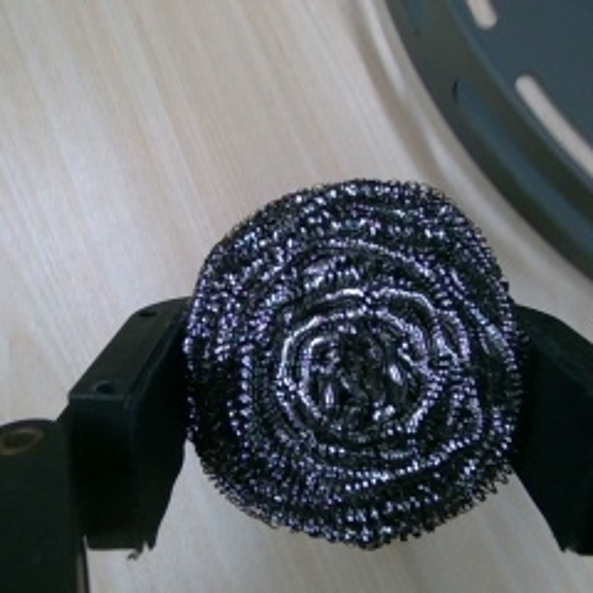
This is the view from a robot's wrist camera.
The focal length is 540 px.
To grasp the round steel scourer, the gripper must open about 45 millimeters.
